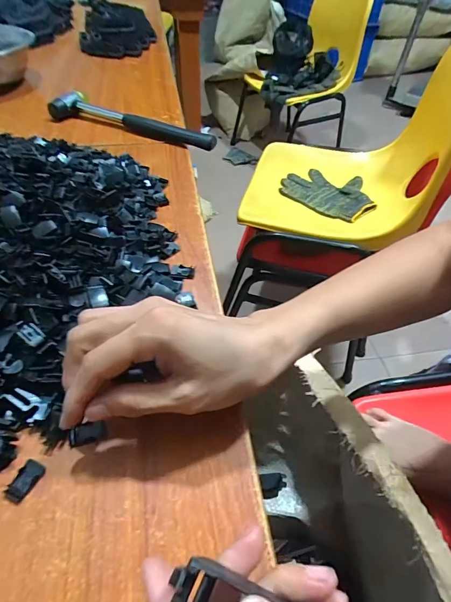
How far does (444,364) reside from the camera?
493 mm

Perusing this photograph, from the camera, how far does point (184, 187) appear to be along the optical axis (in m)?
0.392

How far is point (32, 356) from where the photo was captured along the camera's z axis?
0.230m

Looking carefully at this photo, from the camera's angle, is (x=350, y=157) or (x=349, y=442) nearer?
(x=349, y=442)

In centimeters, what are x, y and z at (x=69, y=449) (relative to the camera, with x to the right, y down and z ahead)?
(-9.3, 8.8, 21.1)

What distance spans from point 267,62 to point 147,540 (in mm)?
1724

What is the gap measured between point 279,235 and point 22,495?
1.858 feet

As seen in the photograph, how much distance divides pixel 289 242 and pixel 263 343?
50.0 cm

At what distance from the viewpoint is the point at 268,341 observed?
0.202 metres

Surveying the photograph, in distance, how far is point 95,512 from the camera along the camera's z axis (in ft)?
0.628

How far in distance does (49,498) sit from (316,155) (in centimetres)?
83.5

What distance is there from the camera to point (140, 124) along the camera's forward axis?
46.0 centimetres

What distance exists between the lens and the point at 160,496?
198 mm

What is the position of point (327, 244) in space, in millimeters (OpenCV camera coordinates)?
(186, -103, 649)

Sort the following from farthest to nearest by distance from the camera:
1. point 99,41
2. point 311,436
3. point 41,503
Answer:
point 99,41 → point 311,436 → point 41,503

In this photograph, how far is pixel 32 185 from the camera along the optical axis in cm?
31.7

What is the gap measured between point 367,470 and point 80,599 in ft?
0.713

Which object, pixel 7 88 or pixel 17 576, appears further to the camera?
pixel 7 88

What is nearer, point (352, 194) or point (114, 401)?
point (114, 401)

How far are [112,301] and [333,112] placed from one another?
1.608 meters

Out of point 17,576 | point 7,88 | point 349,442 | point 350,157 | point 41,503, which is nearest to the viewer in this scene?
point 17,576

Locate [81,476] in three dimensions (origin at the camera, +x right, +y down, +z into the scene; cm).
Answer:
(-8.2, 10.0, 20.3)

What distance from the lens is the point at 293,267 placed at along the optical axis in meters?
0.712
